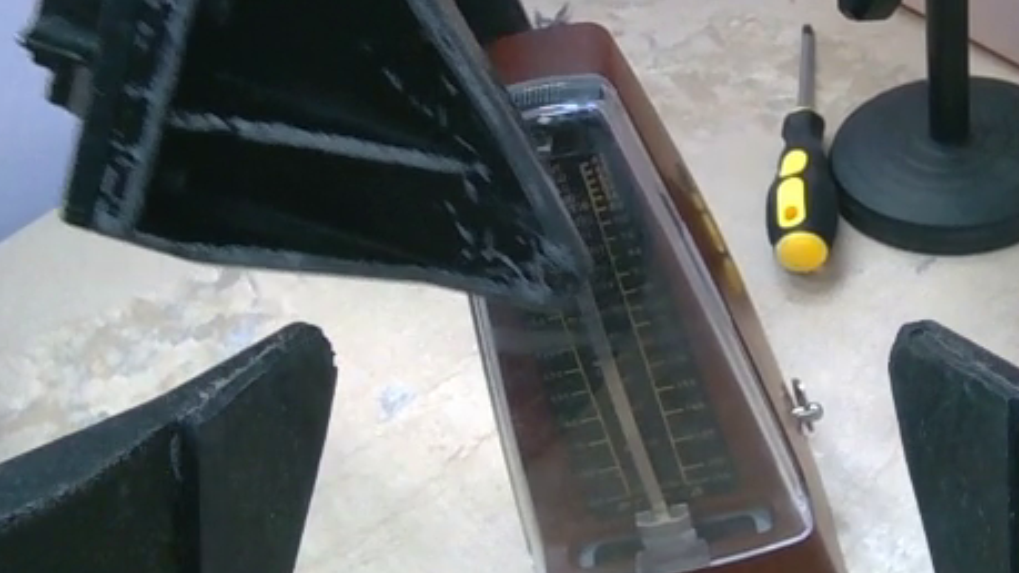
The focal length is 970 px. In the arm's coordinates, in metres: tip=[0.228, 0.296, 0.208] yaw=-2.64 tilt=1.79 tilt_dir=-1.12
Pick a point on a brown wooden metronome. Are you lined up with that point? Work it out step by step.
Brown wooden metronome: at (647, 403)
Spot straight below the gripper: below the image
Offset right in the image ≈ -0.009 m
Offset up in the image ≈ 0.046 m
Image right, in the arm's axes = (cos(yaw), sin(yaw)) = (cos(-2.64), sin(-2.64)) = (-0.877, -0.481)
Image up, in the arm's axes = (-sin(yaw), cos(yaw)) = (0.481, -0.877)
Move = offset right · image right + offset up · image up = -0.009 · (-0.877, -0.481) + 0.046 · (0.481, -0.877) = (0.030, -0.036) m
Target = tip + move = (0.228, 0.296) + (0.030, -0.036) = (0.258, 0.260) m
Length of the move = √(0.030² + (-0.036)²) = 0.047 m
Lined up (within 0.02 m)? 0.047 ≥ 0.02, so no
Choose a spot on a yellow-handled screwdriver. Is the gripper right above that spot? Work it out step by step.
Yellow-handled screwdriver: at (802, 194)
Spot straight below the gripper: below the image
Offset right in the image ≈ 0.042 m
Offset up in the image ≈ 0.224 m
Image right, in the arm's axes = (cos(yaw), sin(yaw)) = (cos(-2.64), sin(-2.64)) = (-0.877, -0.481)
Image up, in the arm's axes = (-sin(yaw), cos(yaw)) = (0.481, -0.877)
Move = offset right · image right + offset up · image up = 0.042 · (-0.877, -0.481) + 0.224 · (0.481, -0.877) = (0.071, -0.217) m
Target = tip + move = (0.228, 0.296) + (0.071, -0.217) = (0.299, 0.079) m
Length of the move = √(0.071² + (-0.217)²) = 0.228 m
Lined up (within 0.02 m)? 0.228 ≥ 0.02, so no
